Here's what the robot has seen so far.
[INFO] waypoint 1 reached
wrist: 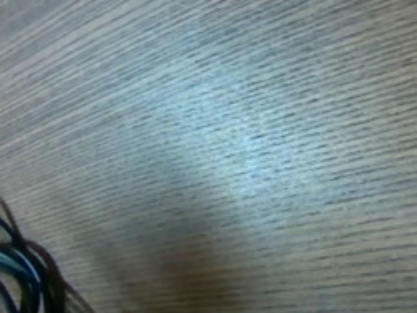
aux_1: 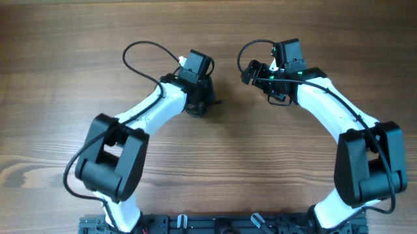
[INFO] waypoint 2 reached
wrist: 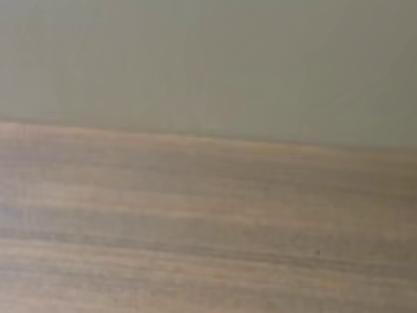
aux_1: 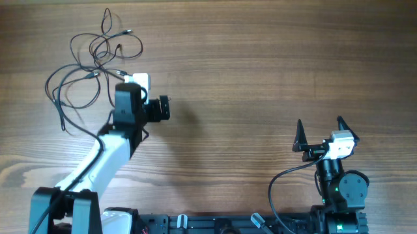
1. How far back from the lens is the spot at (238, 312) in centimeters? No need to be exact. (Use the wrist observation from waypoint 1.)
19
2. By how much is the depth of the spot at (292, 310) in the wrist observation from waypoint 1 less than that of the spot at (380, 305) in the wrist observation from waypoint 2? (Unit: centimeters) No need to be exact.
19
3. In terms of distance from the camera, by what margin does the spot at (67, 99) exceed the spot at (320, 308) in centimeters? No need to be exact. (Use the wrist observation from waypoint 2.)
31
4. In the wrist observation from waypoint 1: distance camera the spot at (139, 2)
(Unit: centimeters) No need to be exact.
21
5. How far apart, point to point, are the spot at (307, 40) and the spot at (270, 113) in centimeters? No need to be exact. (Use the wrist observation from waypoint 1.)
3
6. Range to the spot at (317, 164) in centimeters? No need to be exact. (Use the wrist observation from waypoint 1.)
17
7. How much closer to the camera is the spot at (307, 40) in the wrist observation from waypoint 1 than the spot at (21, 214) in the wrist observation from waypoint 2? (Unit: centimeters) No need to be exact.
34
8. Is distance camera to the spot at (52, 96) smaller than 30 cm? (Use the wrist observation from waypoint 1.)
Yes
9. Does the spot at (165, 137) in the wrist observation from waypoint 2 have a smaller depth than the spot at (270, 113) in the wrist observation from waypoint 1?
No
